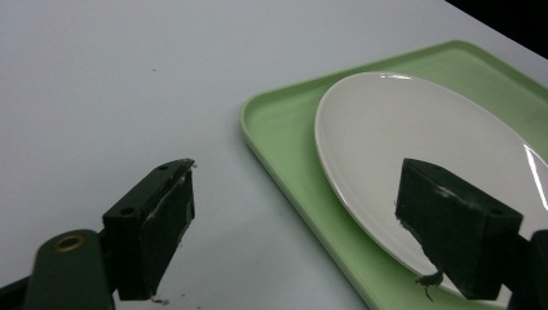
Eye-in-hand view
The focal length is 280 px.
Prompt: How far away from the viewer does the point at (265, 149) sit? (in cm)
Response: 20.5 cm

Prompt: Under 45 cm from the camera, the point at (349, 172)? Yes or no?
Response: yes

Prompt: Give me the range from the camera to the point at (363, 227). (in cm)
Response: 16.9 cm

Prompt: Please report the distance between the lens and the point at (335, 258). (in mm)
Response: 157 mm

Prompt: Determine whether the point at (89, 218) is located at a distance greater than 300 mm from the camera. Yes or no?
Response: no

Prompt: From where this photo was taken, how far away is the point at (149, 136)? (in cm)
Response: 19.0 cm

